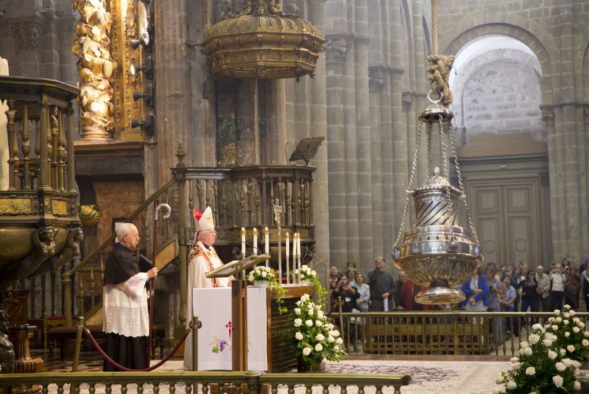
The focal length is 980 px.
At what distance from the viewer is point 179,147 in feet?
42.1

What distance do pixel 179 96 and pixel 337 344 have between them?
5.54 m

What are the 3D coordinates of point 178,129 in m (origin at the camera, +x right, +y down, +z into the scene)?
(-1.66, -0.96, 13.99)

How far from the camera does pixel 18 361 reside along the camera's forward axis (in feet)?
30.2

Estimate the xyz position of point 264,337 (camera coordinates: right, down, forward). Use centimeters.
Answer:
(-27, 131, 910)

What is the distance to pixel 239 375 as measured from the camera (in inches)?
254

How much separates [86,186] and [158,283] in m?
2.55

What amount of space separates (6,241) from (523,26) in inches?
895

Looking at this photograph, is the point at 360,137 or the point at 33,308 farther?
the point at 360,137

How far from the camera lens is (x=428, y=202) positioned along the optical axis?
302 inches

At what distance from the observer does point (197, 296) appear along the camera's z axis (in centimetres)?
927

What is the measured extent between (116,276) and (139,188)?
18.9 feet

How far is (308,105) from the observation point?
17.2 metres

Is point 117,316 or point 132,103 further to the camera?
point 132,103

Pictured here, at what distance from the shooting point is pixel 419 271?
7543mm

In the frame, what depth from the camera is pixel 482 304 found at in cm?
1655

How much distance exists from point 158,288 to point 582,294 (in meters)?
12.3

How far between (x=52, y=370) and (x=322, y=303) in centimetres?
351

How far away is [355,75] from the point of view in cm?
2105

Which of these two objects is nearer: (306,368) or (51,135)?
(51,135)

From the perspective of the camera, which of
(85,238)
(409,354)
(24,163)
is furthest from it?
(85,238)

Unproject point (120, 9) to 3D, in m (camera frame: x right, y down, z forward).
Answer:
(-2.74, -2.97, 15.46)

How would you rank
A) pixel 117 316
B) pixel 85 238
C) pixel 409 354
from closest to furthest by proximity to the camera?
pixel 117 316
pixel 409 354
pixel 85 238
